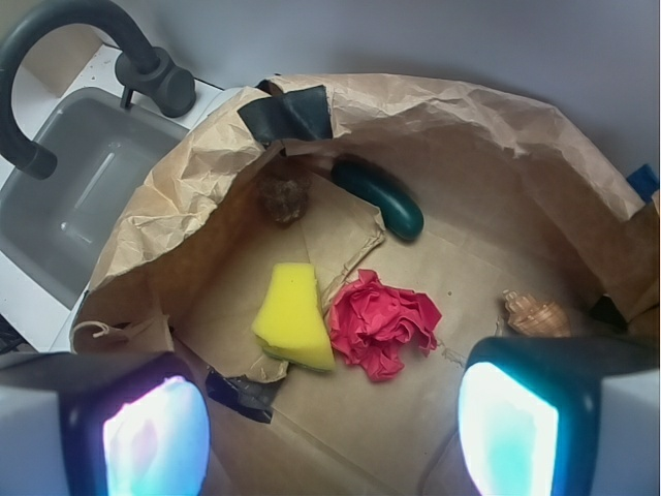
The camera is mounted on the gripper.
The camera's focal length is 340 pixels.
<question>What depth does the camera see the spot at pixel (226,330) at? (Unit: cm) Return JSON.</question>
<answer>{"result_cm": 23.3}</answer>
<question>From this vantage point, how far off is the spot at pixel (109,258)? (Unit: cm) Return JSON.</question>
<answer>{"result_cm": 12.8}</answer>
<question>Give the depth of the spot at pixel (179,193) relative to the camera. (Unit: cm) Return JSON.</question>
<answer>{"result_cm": 15.1}</answer>
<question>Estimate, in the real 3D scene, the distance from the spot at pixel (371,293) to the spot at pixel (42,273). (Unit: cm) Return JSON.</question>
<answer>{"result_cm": 30.4}</answer>
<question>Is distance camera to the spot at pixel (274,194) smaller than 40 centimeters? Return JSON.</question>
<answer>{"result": true}</answer>
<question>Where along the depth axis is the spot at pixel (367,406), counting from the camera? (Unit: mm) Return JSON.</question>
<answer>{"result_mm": 212}</answer>
